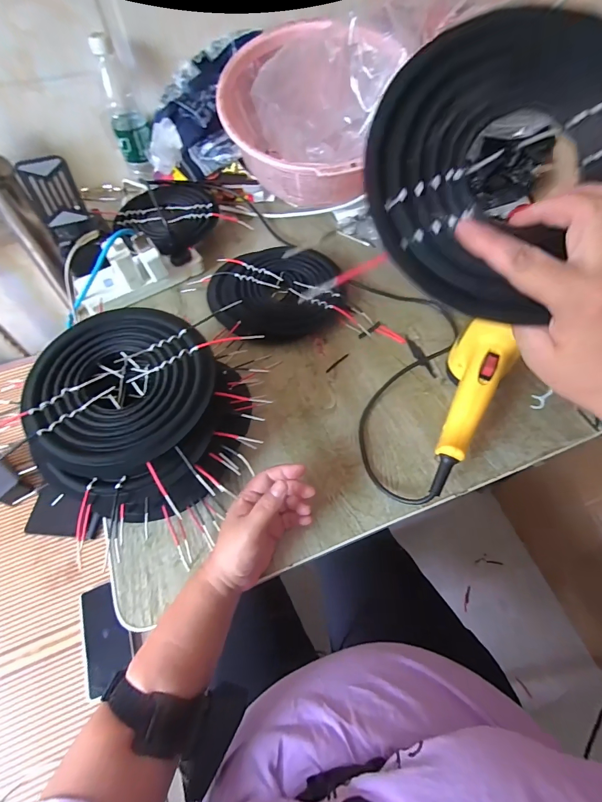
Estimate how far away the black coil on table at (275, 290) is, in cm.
57.3
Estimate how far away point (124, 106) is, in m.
0.606
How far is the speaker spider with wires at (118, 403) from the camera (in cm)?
36.0
